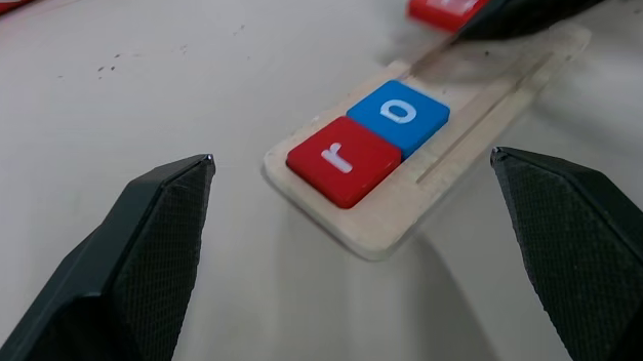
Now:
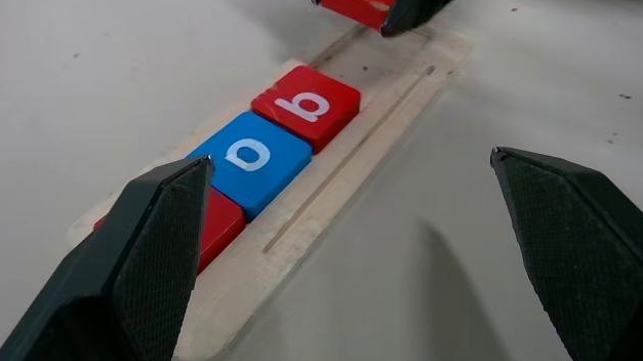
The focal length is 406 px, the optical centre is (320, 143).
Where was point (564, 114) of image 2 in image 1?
out of view
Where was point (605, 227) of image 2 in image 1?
on the gripper
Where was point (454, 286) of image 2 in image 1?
hidden
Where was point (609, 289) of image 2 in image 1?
on the gripper
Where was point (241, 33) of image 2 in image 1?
[373, 20]
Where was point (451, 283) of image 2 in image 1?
hidden
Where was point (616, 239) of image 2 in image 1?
on the gripper
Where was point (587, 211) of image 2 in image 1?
on the gripper
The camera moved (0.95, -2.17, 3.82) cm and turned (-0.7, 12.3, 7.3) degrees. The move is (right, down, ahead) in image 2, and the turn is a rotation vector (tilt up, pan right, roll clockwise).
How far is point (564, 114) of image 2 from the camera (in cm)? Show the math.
Same point in image 1: out of view, so can't triangulate
Estimated depth ≈ 16.0 cm
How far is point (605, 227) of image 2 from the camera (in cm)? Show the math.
Same point in image 1: it moves with the camera, so can't triangulate
Estimated depth ≈ 6.5 cm
